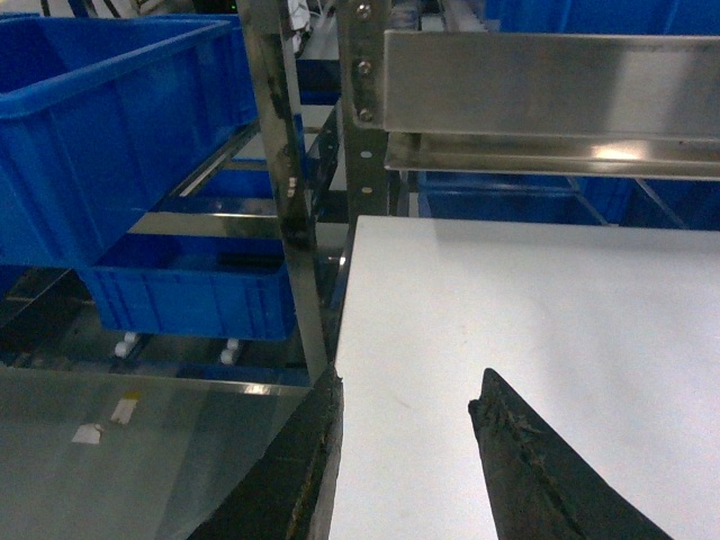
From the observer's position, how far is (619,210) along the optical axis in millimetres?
1139

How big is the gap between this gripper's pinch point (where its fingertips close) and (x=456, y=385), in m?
0.241

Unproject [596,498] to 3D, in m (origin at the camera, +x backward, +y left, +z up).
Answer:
(-0.065, -0.033, -0.031)

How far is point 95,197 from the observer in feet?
1.486

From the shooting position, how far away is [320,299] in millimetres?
704

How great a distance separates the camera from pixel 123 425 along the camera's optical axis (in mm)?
1108

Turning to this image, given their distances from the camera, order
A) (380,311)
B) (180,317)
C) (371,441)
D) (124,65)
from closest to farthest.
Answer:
(371,441)
(380,311)
(124,65)
(180,317)

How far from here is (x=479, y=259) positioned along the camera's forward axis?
42.8 cm

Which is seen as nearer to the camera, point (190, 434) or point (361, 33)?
point (361, 33)

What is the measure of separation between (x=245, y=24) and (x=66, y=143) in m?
0.198

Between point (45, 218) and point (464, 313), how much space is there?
394mm

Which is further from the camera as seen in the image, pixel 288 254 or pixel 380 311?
pixel 288 254

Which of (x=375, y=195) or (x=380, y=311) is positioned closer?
(x=380, y=311)

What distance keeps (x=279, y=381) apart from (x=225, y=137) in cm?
46.8

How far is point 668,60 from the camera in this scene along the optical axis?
0.990 ft

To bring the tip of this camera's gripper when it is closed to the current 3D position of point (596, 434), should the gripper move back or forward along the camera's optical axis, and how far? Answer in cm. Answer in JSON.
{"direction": "forward", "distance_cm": 20.1}

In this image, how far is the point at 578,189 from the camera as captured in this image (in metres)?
1.006

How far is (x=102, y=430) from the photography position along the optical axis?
1.100 m

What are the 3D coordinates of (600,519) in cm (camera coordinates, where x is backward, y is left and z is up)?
(-6.2, -3.1, -3.3)

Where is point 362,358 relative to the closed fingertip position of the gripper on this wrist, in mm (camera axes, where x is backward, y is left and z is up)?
(-247, 15, -36)

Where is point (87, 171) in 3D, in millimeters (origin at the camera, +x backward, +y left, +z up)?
(-437, 276, 107)

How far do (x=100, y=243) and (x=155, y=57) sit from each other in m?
0.237

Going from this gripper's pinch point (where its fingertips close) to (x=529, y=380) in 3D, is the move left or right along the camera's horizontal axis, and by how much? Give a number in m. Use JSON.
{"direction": "right", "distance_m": 0.107}

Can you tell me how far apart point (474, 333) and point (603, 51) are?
0.219 meters

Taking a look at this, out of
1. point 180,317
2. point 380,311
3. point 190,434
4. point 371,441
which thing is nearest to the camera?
point 371,441

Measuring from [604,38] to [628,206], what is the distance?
0.953 meters

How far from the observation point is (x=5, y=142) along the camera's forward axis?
373 mm
